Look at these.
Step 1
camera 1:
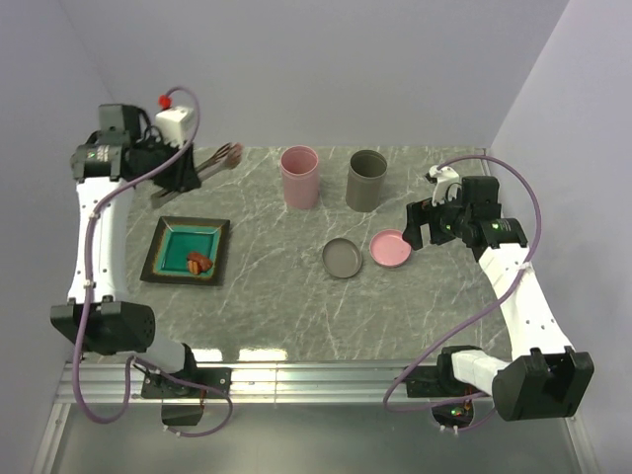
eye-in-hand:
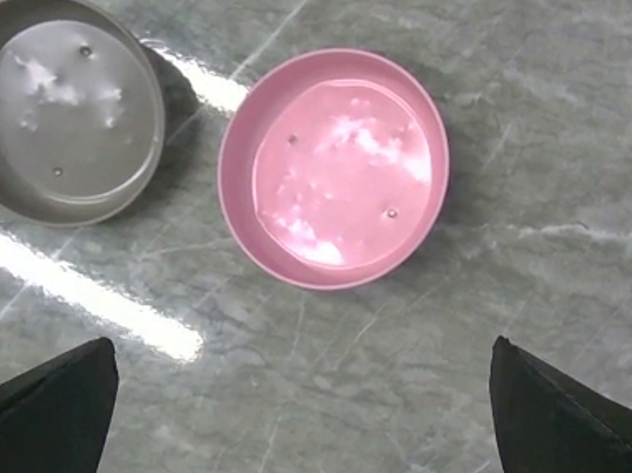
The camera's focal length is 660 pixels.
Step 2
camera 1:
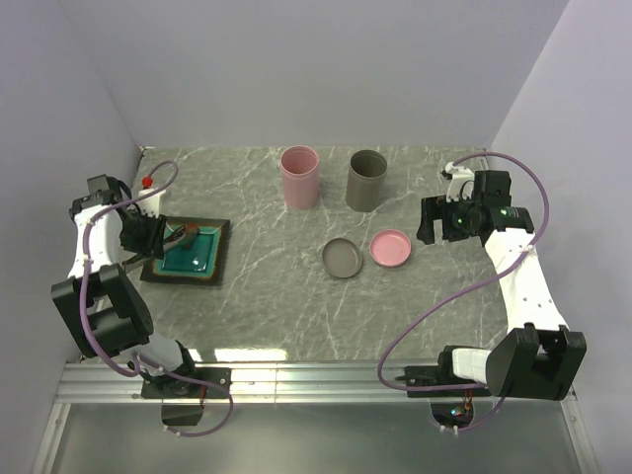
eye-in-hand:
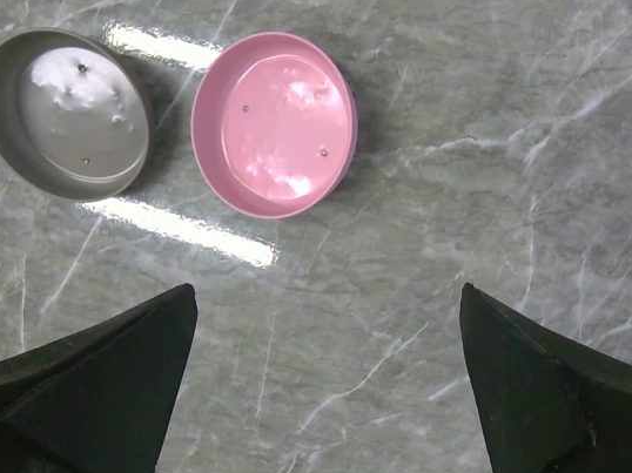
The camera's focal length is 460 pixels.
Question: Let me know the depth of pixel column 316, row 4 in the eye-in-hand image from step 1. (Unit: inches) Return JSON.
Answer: {"estimate_in": 13.3}

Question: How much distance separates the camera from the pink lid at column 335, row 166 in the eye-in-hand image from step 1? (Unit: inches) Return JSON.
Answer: {"estimate_in": 12.9}

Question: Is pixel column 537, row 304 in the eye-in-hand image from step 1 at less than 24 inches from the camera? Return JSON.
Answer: {"estimate": true}

